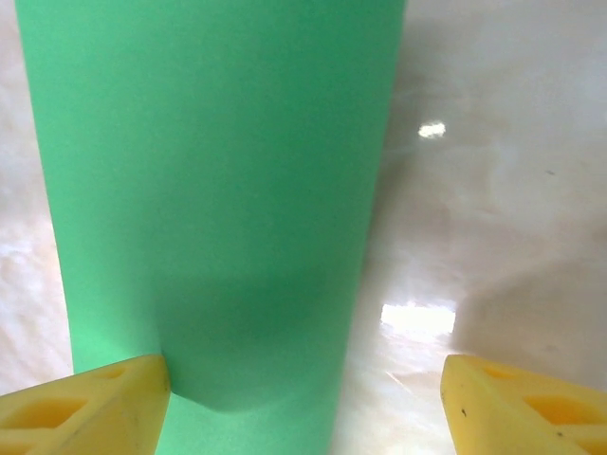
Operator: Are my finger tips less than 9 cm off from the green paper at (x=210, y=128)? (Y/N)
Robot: Y
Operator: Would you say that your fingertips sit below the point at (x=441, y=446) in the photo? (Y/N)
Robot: N
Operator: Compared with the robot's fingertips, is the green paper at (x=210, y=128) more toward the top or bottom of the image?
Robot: top
